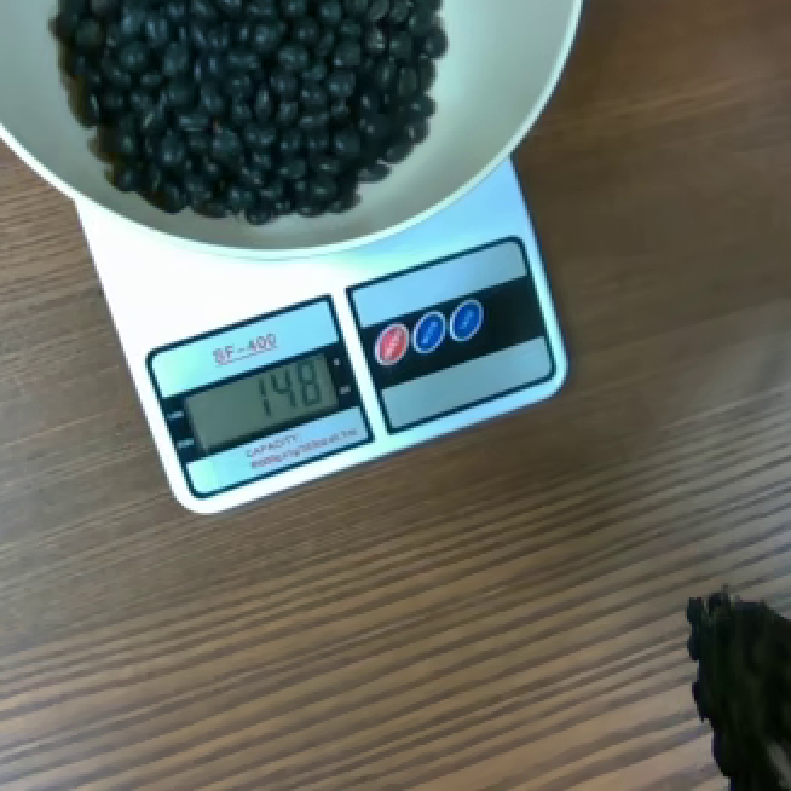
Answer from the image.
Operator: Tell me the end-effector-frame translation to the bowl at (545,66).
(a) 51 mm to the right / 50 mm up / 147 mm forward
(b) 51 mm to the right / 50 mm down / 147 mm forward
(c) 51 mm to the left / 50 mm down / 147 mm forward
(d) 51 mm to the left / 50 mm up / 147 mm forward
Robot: a
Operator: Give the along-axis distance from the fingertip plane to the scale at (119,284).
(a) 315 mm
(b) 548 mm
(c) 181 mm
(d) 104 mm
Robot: c
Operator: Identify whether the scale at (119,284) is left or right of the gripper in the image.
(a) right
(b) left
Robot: b
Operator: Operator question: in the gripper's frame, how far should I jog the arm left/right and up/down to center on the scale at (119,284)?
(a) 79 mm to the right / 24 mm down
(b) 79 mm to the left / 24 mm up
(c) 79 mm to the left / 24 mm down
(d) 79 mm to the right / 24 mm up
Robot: c
